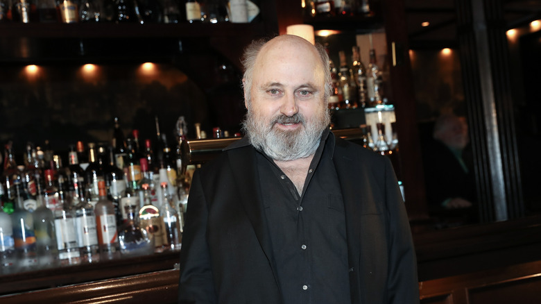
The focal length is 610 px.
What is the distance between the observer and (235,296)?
4.40 feet

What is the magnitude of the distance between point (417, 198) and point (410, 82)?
1.78 ft

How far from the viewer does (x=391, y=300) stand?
1.43m

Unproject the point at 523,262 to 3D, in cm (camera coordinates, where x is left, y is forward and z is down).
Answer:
(-87, 211, 38)

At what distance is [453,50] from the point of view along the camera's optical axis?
6.45m

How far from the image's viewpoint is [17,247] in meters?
2.28

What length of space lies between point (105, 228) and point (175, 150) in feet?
2.54

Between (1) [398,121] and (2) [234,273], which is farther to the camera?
(1) [398,121]

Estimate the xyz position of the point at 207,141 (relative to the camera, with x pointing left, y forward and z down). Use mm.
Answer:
(183, 1762, -29)

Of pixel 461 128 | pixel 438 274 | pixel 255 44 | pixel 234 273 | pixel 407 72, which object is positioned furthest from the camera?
pixel 461 128

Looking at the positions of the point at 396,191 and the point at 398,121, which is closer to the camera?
the point at 396,191

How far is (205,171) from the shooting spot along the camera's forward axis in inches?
59.2

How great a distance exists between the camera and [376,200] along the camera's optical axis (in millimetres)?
1440

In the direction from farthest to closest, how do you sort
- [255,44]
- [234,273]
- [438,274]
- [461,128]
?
[461,128], [438,274], [255,44], [234,273]

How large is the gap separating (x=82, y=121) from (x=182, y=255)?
171cm

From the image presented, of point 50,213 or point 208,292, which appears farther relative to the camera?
point 50,213

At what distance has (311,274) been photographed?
4.43 feet

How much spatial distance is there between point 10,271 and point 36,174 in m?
0.47

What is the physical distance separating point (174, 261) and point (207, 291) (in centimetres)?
72

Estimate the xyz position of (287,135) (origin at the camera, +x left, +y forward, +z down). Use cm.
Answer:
(-4, 146, -4)

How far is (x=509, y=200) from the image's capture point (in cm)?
293

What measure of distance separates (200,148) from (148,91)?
4.73ft

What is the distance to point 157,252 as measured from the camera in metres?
2.20
